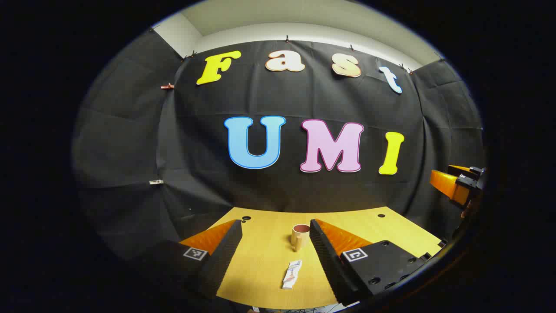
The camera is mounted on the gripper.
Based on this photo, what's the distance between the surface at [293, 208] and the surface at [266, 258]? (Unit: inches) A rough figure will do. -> About 17 in.
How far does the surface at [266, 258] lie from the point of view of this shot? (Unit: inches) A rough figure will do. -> About 15 in.
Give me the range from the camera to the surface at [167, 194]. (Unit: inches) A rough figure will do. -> About 25 in.
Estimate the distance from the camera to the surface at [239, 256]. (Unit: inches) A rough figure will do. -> About 15 in.
